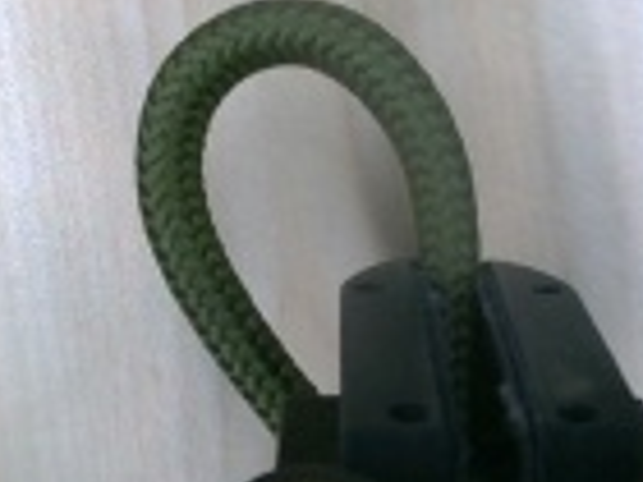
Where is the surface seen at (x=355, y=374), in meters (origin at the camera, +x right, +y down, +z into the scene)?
(0.003, 0.011, 0.083)

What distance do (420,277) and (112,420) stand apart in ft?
0.202

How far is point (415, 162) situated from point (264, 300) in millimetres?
47

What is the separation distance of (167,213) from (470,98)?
0.049 meters

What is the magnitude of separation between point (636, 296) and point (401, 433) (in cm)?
6.1

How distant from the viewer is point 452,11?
128 millimetres

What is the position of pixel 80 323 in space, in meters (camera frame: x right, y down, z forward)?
(-0.033, 0.012, 0.141)

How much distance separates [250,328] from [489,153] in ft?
0.148

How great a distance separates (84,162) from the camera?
0.139m

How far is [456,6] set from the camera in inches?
5.02

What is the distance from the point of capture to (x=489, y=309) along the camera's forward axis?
9.2cm

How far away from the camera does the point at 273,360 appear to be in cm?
10.0

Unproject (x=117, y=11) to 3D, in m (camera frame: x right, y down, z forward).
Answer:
(-0.027, -0.031, 0.137)

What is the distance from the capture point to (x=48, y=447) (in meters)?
0.143

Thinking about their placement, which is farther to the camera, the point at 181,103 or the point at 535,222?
the point at 535,222

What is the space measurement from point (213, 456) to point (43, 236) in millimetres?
39

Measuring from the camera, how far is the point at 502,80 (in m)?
0.127

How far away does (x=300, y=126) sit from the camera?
0.133 m

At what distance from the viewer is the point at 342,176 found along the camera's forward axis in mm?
132

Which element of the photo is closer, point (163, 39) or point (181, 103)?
point (181, 103)
